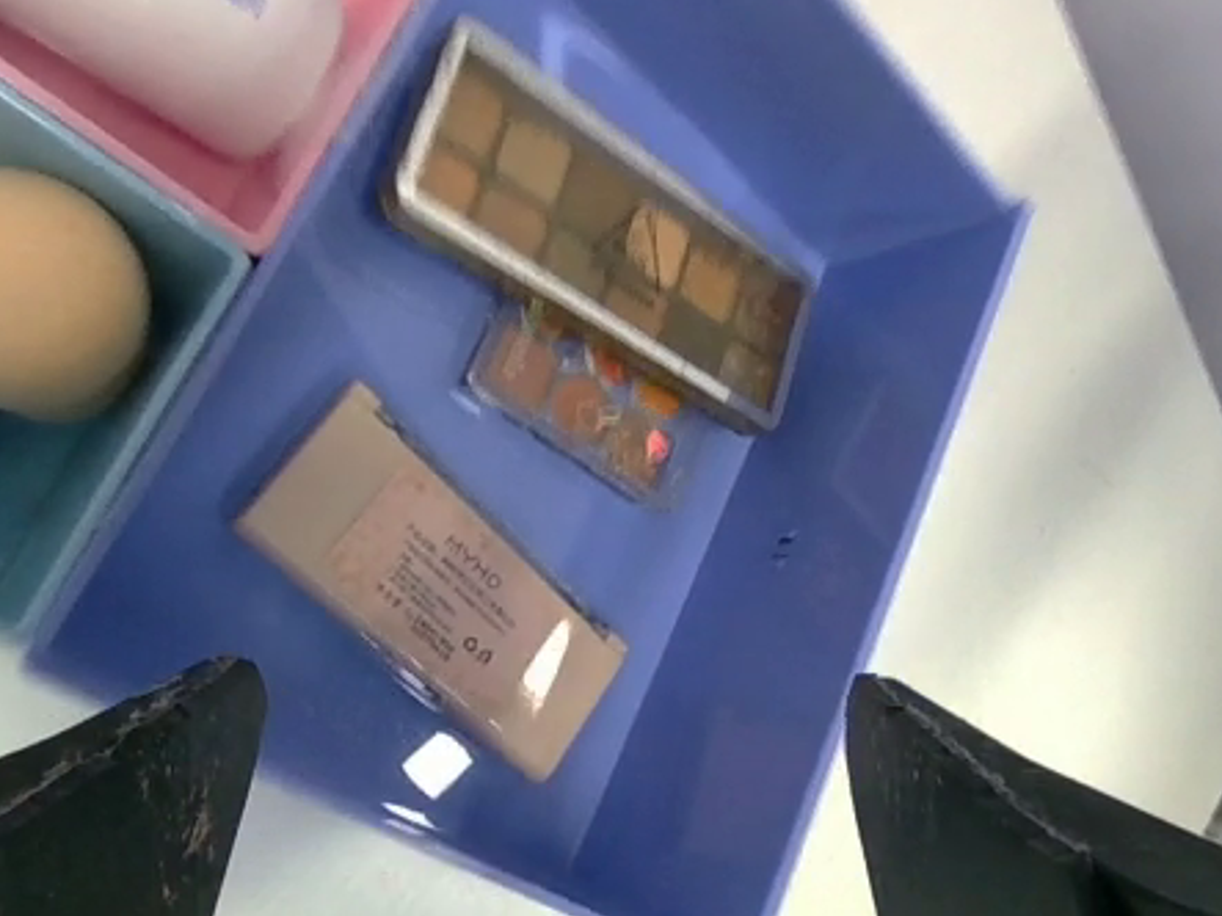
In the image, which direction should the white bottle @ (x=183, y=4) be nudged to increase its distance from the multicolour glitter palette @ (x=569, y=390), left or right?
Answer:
left
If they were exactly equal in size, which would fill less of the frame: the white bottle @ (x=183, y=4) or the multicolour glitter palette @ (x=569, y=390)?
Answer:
the multicolour glitter palette
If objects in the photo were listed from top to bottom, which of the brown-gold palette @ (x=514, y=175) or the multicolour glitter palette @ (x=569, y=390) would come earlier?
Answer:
the brown-gold palette
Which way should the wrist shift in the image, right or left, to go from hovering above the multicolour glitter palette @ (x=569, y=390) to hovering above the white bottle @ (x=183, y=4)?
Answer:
left
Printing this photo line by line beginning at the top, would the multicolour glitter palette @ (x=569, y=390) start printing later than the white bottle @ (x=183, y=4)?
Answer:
yes
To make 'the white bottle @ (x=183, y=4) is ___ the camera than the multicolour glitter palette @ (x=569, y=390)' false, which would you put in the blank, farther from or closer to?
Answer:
farther from
